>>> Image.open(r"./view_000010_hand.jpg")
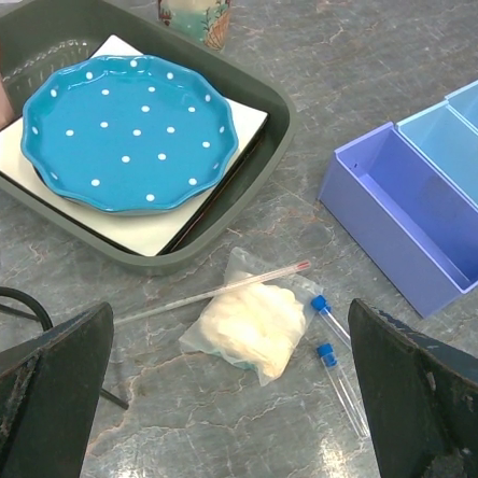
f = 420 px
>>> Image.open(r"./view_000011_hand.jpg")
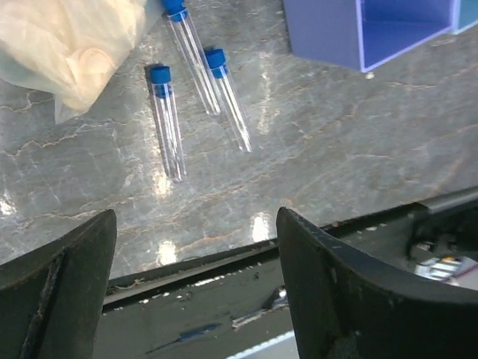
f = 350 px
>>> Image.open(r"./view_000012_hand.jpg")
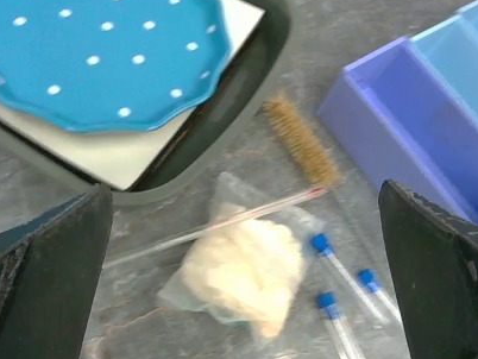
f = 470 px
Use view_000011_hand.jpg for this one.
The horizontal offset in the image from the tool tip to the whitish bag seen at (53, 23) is three inches left.
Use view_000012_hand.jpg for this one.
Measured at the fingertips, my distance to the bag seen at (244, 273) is eight inches.
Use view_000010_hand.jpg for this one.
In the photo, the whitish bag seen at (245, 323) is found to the right of the gripper.
